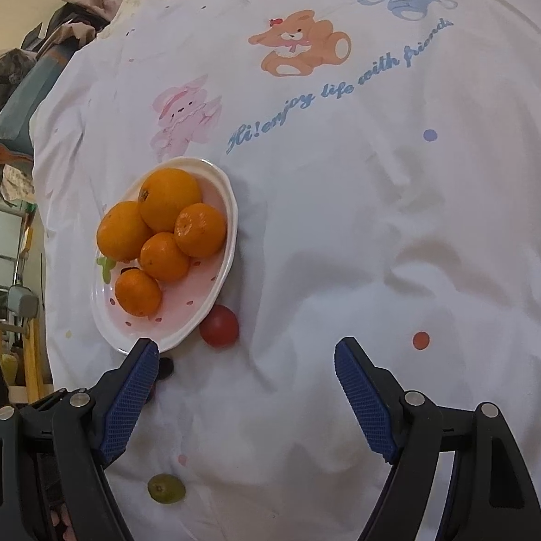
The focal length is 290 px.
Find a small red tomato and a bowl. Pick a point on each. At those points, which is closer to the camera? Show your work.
Small red tomato: pixel (219, 328), depth ≈ 20.4 cm
Bowl: pixel (188, 298), depth ≈ 24.6 cm
Comparison: 20.4 < 24.6
Answer: small red tomato
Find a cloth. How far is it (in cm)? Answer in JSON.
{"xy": [428, 171], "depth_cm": 15.5}
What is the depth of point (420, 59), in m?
0.162
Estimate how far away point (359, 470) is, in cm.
12.9
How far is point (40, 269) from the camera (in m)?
1.647
